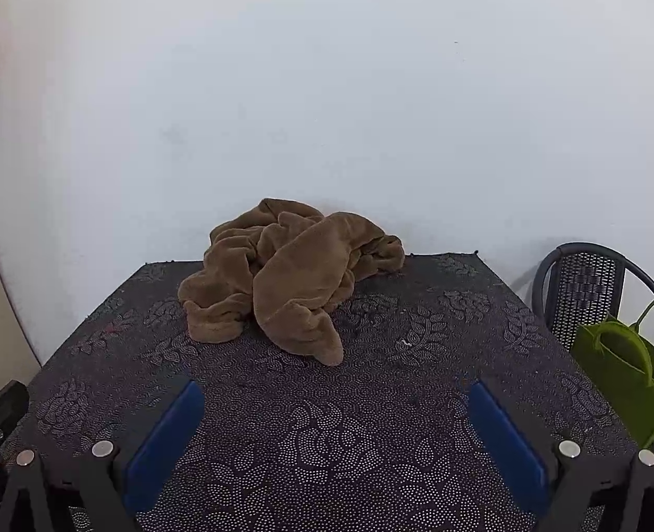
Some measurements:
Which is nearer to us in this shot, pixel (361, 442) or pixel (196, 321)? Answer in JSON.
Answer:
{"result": "pixel (361, 442)"}
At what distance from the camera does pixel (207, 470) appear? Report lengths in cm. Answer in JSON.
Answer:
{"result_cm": 23.1}
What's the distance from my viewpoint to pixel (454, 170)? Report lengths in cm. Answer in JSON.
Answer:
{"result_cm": 62.6}
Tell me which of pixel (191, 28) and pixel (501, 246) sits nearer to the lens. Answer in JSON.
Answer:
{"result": "pixel (191, 28)"}
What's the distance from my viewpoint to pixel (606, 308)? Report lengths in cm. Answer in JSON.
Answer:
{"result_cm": 62.2}
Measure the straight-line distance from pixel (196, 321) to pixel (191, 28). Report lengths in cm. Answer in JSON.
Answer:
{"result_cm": 60.7}
